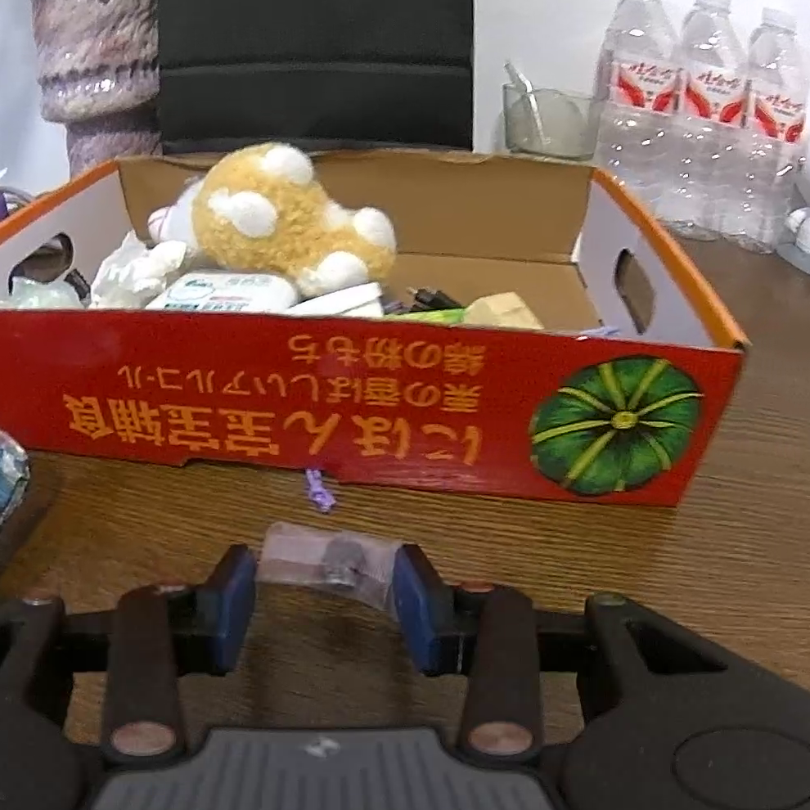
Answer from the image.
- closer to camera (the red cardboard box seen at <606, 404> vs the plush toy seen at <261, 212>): red cardboard box
